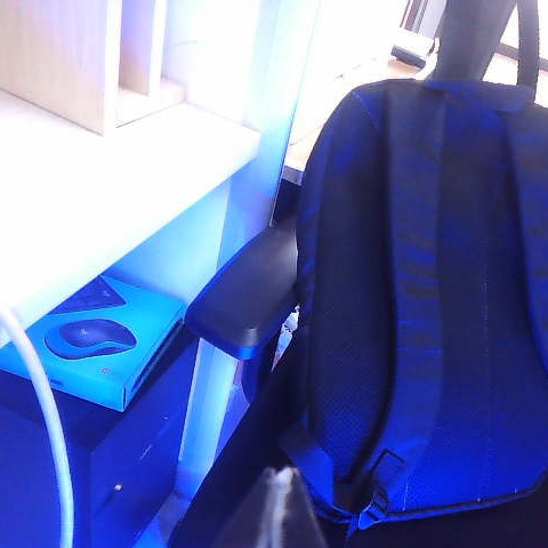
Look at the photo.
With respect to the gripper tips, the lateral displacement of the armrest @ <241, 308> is 7.6 centimeters to the left.
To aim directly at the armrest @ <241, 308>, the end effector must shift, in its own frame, down.
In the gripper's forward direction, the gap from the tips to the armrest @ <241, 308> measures 32.0 centimeters.
